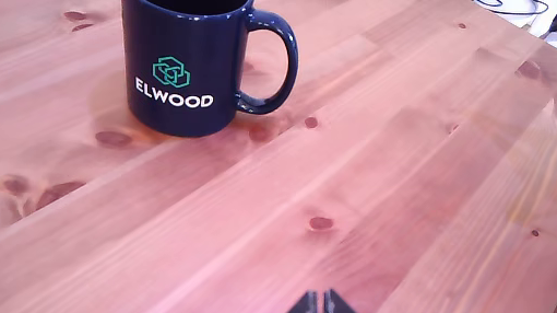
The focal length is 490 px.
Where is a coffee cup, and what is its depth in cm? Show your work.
Pixel: (189, 45)
Edges: (123, 46), (295, 36)
Size in the image = √((295 − 123)² + (46 − 36)²) = 172 px
Actual size ≈ 11.3 cm
Depth = focal length × actual size / size in the image = 490 × 11.3 / 172 = 32.2 cm
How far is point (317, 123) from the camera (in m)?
0.401
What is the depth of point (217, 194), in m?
0.330
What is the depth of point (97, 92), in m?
0.366
